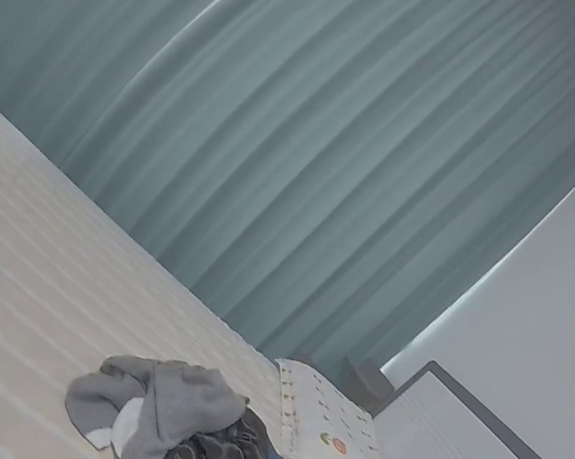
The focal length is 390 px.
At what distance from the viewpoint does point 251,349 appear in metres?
1.310

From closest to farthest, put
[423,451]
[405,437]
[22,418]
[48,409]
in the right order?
[22,418], [48,409], [423,451], [405,437]

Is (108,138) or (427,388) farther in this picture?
(108,138)

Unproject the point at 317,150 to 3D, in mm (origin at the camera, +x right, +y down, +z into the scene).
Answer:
(123, -333, 1676)

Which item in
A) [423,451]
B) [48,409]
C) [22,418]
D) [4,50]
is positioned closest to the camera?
[22,418]

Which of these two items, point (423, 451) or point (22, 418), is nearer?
point (22, 418)

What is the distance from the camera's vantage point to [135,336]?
0.740 m

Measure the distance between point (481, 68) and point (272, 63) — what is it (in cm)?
93.3

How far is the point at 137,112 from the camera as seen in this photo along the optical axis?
1620mm

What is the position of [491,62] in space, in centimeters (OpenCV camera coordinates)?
(91.8, -83.0, 171.1)

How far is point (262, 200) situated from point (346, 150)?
1.352 ft

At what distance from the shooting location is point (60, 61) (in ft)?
5.205

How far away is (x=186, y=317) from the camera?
1082 mm

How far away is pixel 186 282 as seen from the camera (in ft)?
5.422

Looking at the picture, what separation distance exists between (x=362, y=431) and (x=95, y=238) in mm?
1030

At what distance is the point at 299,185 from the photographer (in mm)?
1676

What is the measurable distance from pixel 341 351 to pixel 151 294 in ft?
3.382

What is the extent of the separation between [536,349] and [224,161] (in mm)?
1373

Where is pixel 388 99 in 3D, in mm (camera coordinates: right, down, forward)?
(423, -574, 1688)

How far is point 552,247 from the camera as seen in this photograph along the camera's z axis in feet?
4.882

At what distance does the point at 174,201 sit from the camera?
164.3 centimetres

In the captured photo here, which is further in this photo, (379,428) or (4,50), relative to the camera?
(4,50)

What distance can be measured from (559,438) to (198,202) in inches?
59.95
